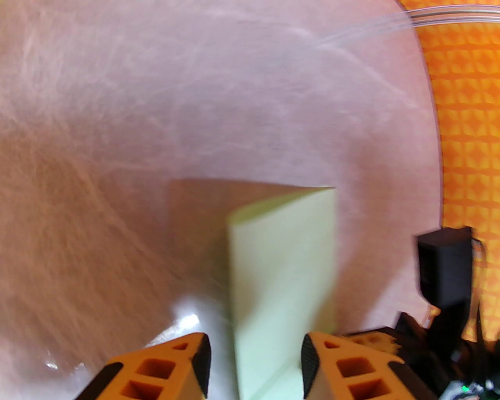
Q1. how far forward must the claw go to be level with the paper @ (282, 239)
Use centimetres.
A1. The approach-axis offset between the TCP and the paper @ (282, 239) is 5.1 cm.

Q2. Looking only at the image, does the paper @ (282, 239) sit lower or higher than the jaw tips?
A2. The paper @ (282, 239) is higher in the image.

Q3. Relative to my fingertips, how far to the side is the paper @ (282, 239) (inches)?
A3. The horizontal offset in the image from the tool tip to the paper @ (282, 239) is 1.0 in to the right.

